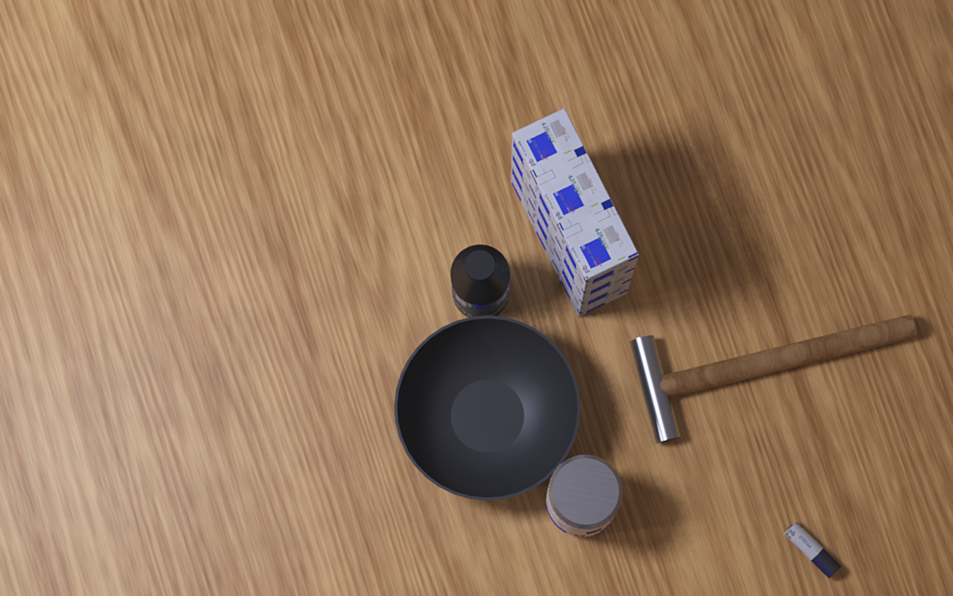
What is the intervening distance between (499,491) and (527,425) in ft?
0.28

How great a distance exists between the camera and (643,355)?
93.28 inches

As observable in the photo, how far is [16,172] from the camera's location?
243.7 centimetres

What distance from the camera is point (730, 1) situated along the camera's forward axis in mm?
2465

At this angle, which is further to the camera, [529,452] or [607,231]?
[529,452]

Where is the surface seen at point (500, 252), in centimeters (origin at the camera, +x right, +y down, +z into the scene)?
(2.5, -4.6, 231.1)

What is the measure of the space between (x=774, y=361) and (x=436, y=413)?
356 mm

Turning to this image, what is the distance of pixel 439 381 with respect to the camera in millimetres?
2378

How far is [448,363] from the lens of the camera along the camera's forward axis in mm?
2376

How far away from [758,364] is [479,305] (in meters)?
0.30

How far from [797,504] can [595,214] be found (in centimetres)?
40.0

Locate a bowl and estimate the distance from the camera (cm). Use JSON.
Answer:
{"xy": [487, 407], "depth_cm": 238.3}

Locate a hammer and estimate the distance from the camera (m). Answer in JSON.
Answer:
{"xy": [748, 366], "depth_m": 2.367}

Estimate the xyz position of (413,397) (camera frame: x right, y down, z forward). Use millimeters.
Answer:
(-65, 103, 2356)

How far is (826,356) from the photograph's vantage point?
2.37m

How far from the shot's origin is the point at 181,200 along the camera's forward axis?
2.43 metres

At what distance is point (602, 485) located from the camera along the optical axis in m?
2.26
